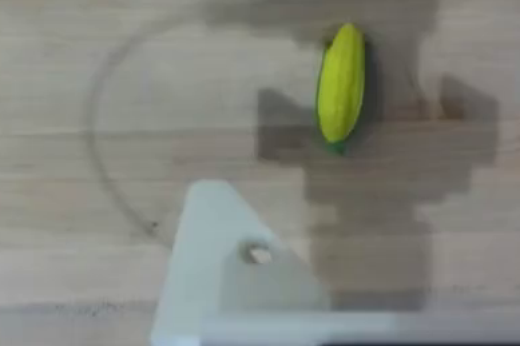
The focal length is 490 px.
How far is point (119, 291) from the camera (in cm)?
39.3
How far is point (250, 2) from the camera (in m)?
0.383
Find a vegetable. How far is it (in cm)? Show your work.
Pixel: (342, 83)
Edge pixels: (336, 144), (346, 25)
Apparent size = sqrt((346 - 336)^2 + (144 - 25)^2) = 119 px
Physical size ≈ 8.8 cm
Depth = focal length * physical size / apparent size = 490 * 8.8 / 119 = 36.2 cm
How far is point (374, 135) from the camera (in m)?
0.389
